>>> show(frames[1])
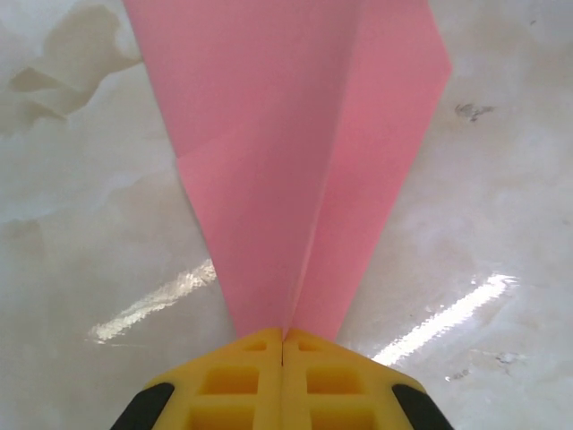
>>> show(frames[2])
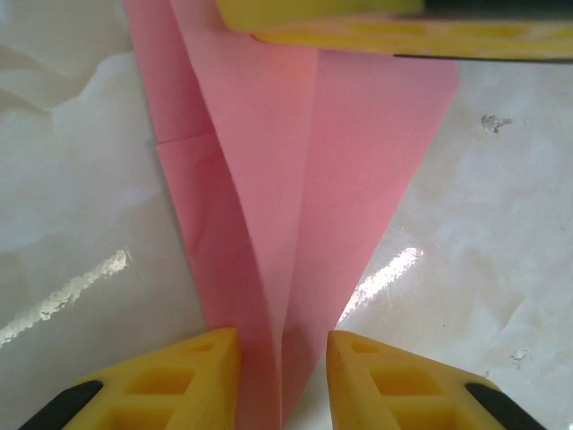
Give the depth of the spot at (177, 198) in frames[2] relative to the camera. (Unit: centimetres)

9 cm

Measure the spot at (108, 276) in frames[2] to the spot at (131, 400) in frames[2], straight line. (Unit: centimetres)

4 cm

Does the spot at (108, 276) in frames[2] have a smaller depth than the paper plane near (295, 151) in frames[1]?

yep

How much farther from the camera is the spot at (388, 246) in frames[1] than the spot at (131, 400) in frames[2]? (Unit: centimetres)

6 cm

